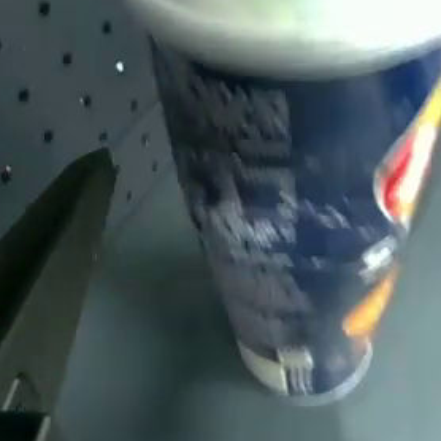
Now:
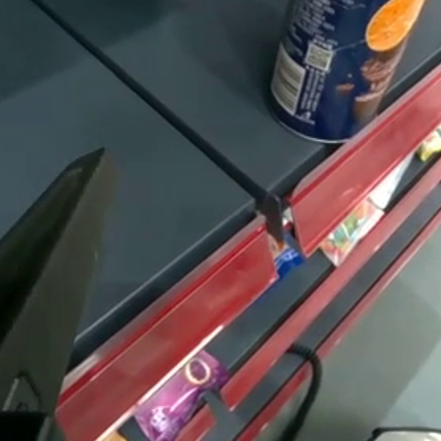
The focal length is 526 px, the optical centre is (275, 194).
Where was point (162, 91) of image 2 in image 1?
out of view
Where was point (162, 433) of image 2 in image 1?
out of view
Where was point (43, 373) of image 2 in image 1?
on the gripper
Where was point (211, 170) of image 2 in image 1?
out of view
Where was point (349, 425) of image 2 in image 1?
out of view
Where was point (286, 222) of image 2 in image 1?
out of view
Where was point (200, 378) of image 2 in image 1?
out of view
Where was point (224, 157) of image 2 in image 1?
out of view
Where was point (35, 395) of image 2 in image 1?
on the gripper
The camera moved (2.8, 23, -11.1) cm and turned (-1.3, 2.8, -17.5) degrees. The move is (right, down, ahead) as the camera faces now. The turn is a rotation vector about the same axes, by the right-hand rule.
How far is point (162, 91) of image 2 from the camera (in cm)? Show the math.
Same point in image 1: out of view, so can't triangulate
Depth ≈ 30.0 cm
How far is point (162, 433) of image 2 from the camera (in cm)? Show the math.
Same point in image 1: out of view, so can't triangulate
Depth ≈ 56.7 cm
